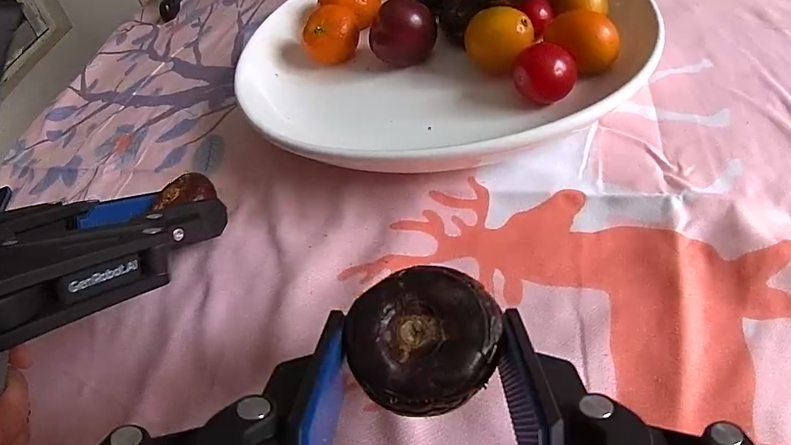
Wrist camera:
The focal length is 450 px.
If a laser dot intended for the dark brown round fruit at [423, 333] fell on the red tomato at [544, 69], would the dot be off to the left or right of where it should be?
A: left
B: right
B
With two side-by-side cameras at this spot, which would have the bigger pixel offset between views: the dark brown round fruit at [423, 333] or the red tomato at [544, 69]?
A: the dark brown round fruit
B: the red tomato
A
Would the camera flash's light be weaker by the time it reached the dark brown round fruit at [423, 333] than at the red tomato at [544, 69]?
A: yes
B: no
B
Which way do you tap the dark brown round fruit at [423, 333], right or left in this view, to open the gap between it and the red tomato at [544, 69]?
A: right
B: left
B
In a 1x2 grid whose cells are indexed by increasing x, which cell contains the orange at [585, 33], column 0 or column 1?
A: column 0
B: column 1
B
